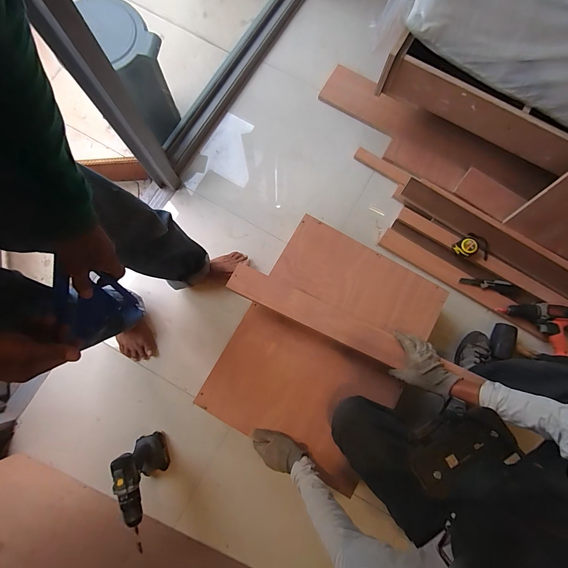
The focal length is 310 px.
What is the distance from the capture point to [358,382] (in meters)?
0.851

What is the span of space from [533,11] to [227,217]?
926 mm

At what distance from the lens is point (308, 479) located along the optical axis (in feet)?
2.409

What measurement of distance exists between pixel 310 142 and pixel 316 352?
758mm

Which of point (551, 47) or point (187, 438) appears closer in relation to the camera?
point (551, 47)

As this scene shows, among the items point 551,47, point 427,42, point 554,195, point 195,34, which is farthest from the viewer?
point 195,34

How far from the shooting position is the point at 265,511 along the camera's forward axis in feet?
3.017

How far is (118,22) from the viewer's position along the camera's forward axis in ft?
2.719

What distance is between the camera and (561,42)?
0.681 m

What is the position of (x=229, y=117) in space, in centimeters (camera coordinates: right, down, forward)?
(-19.7, -60.5, 112.8)

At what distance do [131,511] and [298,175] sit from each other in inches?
43.28

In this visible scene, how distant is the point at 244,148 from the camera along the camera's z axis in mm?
1131

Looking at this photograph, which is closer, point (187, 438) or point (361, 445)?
point (361, 445)

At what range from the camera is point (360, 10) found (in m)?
1.210

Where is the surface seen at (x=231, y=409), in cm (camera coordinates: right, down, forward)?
(-14.3, 34.3, 85.0)

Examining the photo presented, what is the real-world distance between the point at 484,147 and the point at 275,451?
43.58 inches

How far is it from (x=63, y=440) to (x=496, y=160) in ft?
5.265

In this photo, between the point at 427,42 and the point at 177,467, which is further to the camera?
the point at 177,467

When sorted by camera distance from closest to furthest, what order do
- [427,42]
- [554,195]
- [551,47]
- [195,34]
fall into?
[551,47] → [427,42] → [554,195] → [195,34]

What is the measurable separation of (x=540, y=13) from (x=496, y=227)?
56.0cm

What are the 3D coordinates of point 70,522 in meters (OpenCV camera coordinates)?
(-0.534, 0.595, 0.776)

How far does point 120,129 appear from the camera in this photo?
0.791 m

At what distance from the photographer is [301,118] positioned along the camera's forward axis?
1151 mm
